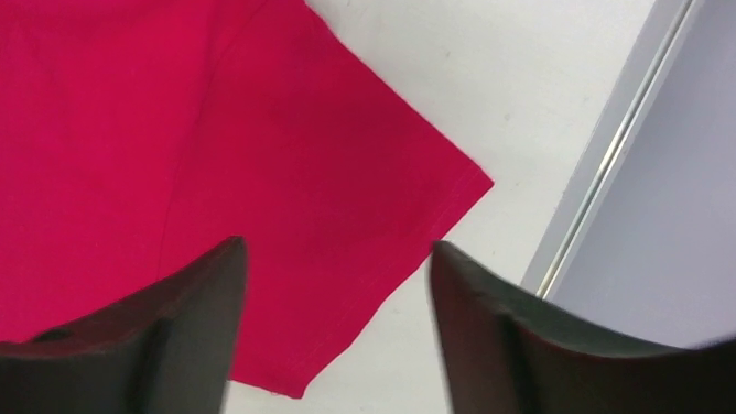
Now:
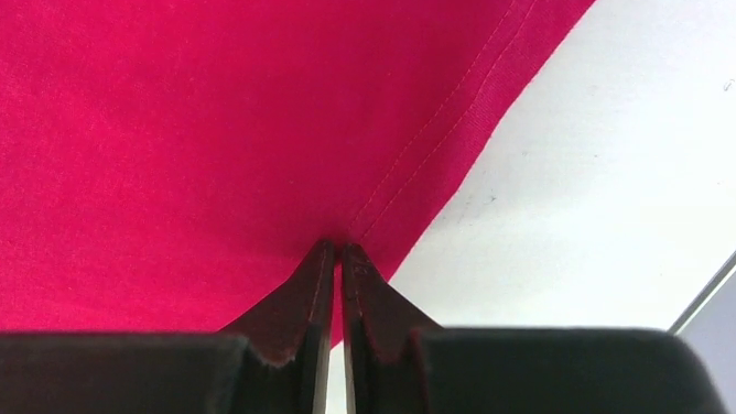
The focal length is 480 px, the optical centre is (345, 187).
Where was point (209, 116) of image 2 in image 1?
[230, 79]
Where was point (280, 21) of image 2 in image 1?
[275, 36]
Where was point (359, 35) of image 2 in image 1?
[312, 51]
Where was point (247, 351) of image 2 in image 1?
on the gripper
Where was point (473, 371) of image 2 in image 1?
on the gripper
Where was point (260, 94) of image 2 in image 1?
[258, 72]
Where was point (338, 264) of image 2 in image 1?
on the gripper
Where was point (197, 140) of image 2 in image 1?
[220, 92]
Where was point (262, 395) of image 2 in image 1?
on the gripper
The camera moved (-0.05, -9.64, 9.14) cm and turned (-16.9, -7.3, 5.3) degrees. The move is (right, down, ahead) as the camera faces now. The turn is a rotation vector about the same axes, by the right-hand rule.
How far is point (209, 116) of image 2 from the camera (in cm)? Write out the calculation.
Match in image 1: (230, 79)
Lens distortion: small
Without the rotation = (230, 79) rotated by (16.9, 7.3, -5.3) degrees = (267, -70)
Parallax in y = -70 - 116 = -186 px
Pixels from centre = -70 - 187 = -257 px
Depth = (focal length * move down - pixels from centre * move ahead) / parallax = (480 * (-9.64) - (-257) * 9.14) / (-186) = (-4627.2 - (-2348.98)) / (-186) = -2278.22 / (-186) = 12.2 cm
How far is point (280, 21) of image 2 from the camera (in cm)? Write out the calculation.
Match in image 1: (275, 36)
Lens distortion: small
Without the rotation = (275, 36) rotated by (16.9, 7.3, -5.3) degrees = (308, -132)
Parallax in y = -132 - 21 = -153 px
Pixels from centre = -132 - 187 = -319 px
Depth = (focal length * move down - pixels from centre * move ahead) / parallax = (480 * (-9.64) - (-319) * 9.14) / (-153) = (-4627.2 - (-2915.66)) / (-153) = -1711.54 / (-153) = 11.2 cm
